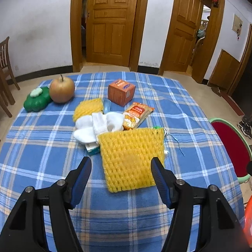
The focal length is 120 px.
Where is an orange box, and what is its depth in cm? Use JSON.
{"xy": [121, 92], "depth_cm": 25.5}
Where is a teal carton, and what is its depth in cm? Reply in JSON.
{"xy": [93, 149], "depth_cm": 18.3}
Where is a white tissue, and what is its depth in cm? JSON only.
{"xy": [100, 124], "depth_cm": 16.5}
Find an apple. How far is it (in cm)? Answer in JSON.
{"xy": [62, 90], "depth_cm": 24.2}
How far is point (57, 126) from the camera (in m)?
0.227
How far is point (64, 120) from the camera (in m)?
0.239
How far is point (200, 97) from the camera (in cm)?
149.9
